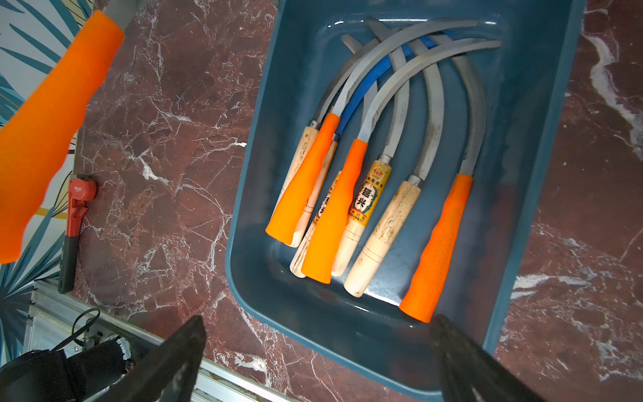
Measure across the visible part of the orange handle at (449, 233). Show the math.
True size ≈ 14.1 cm
Endpoints: (413, 316), (472, 182)
Apparent size = √((472 - 413)² + (316 - 182)²) = 146 px
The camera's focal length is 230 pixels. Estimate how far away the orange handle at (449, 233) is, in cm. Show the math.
Depth = focal length · true size / apparent size = 230 · 14.1 / 146 = 22.2 cm
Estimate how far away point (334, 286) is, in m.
0.27
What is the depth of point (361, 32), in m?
0.28
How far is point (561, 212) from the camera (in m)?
0.21
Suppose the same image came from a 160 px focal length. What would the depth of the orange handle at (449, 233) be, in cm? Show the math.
Depth = focal length · true size / apparent size = 160 · 14.1 / 146 = 15.5 cm
